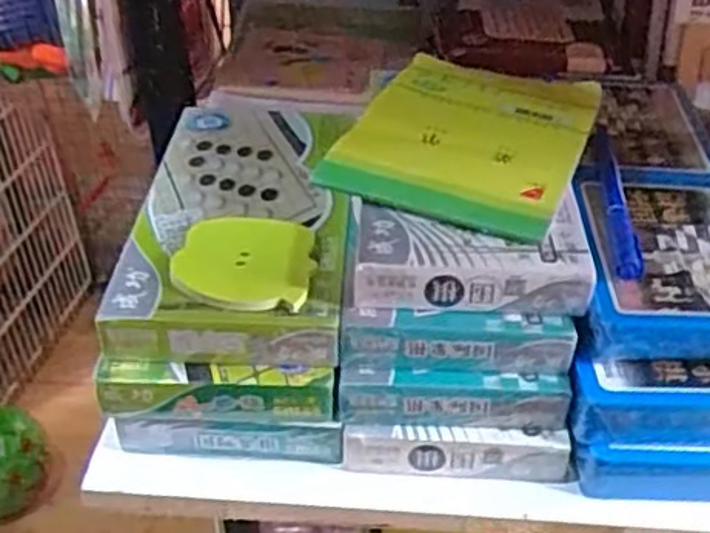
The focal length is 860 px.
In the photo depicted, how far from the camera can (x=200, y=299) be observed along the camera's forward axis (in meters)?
0.423

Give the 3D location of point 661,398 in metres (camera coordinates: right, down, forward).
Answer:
(0.148, 0.064, 0.407)

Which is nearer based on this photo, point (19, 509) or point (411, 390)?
point (411, 390)

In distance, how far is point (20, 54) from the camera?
46.71 inches

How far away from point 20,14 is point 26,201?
0.311 m

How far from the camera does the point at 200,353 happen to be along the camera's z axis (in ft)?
1.391

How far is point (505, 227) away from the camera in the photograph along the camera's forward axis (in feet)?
1.406

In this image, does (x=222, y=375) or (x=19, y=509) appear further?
(x=19, y=509)

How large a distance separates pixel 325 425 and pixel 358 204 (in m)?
0.114

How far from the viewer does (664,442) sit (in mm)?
419

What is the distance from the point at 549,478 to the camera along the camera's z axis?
0.437 meters

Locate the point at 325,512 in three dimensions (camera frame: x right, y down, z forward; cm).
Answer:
(-1.4, 12.2, 43.0)

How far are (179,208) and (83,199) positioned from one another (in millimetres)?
1105

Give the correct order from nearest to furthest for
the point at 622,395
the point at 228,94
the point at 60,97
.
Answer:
the point at 622,395 → the point at 228,94 → the point at 60,97

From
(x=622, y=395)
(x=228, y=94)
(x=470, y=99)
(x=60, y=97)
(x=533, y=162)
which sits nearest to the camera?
(x=622, y=395)

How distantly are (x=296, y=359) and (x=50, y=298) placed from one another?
3.625 ft

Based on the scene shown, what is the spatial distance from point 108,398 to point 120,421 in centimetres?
2.0

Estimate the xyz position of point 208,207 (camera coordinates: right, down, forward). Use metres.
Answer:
(-0.082, -0.034, 0.493)

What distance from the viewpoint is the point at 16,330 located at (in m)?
1.363

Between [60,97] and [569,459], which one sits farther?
[60,97]

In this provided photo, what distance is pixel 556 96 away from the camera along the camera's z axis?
536 mm

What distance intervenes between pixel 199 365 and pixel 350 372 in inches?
2.91

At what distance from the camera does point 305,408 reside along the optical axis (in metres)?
0.431
